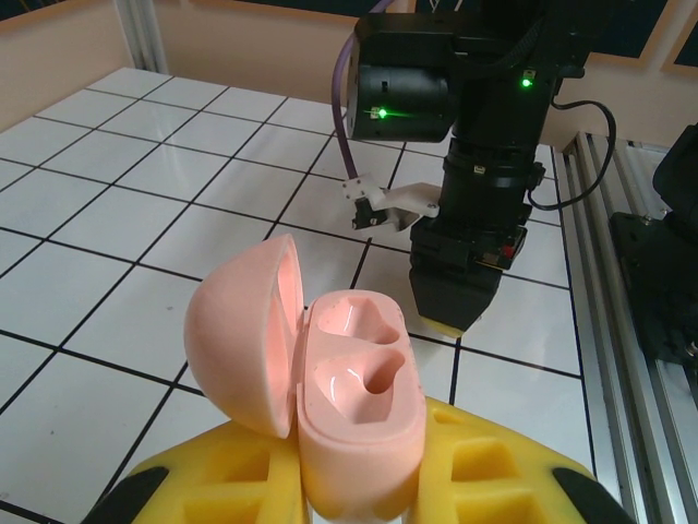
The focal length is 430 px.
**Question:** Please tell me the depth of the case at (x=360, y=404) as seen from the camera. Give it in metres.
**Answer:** 0.075 metres, roughly.

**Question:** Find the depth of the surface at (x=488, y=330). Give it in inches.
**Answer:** Looks like 14.5 inches.

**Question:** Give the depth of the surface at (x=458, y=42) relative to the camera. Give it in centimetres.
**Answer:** Maybe 22.6 centimetres.

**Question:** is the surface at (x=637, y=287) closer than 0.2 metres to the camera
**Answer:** No.

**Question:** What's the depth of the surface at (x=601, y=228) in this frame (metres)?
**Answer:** Estimated at 0.481 metres.

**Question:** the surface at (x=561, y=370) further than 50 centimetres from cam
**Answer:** No.

